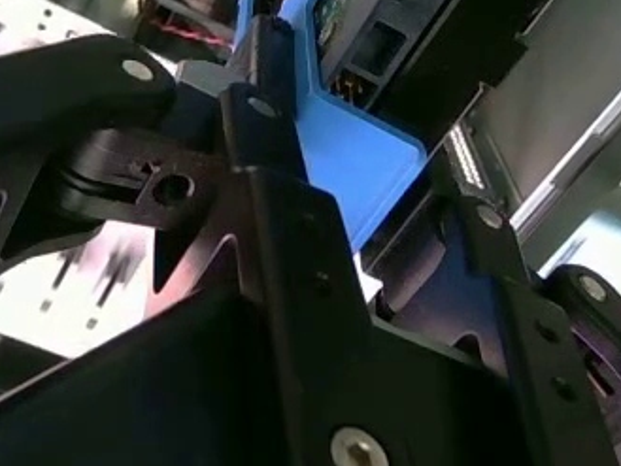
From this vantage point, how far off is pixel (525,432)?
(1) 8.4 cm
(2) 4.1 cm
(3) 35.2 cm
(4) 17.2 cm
1
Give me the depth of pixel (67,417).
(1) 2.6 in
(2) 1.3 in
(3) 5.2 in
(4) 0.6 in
1
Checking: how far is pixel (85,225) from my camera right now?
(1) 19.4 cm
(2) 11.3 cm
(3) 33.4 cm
2
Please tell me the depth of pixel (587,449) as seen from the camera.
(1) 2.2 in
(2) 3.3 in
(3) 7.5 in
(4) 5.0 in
2
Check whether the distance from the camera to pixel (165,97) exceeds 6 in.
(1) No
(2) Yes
1
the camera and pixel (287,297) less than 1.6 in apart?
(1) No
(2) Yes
1
